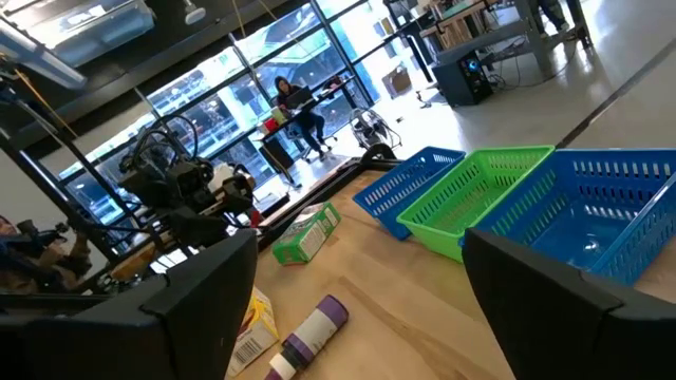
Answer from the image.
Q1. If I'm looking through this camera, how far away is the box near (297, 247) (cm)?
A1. 56.1 cm.

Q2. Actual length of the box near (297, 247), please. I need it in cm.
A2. 13.7 cm.

